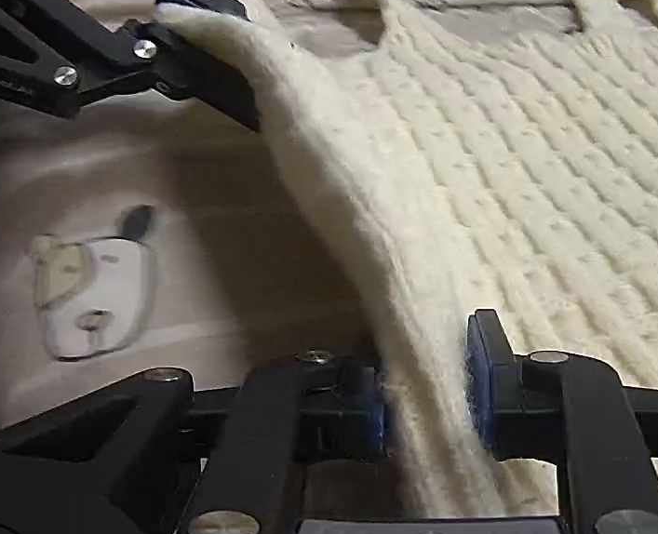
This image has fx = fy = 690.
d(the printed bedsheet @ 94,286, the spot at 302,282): 63 mm
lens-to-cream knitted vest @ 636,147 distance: 247 mm
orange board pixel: no orange board in view
